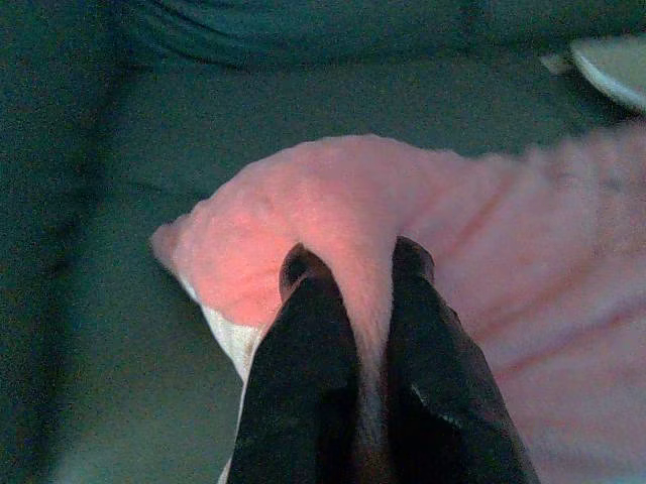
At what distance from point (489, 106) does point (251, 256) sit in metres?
0.454

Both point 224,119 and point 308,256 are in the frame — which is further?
point 224,119

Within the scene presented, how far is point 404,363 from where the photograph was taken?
57 mm

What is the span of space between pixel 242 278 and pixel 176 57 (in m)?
0.459

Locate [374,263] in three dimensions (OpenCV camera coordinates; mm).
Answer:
(8, 4, 70)

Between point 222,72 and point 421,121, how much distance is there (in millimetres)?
237

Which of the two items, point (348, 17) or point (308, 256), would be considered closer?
point (308, 256)

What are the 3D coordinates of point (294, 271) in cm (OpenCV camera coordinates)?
(-0.6, 0.5, 7.5)

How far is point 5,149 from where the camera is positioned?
247 mm

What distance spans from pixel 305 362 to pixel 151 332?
8.24 inches

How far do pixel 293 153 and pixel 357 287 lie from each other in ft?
0.241

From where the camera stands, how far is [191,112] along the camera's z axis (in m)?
0.416

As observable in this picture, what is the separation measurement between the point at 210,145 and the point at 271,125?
0.066m

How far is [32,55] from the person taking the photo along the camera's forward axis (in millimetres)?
312

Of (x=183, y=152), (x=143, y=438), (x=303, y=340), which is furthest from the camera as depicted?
(x=183, y=152)

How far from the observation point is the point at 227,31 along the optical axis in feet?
1.557

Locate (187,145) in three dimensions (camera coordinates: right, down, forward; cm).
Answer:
(-13.2, -9.1, 38.4)

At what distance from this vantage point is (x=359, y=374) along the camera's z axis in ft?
0.199

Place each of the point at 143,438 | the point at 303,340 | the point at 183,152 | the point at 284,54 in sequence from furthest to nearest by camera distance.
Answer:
the point at 284,54 → the point at 183,152 → the point at 143,438 → the point at 303,340

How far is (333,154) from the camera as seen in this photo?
12.2 cm

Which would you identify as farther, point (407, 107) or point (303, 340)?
point (407, 107)

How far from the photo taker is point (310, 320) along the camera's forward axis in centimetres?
6.3

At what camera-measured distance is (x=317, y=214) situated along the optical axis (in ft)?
0.290
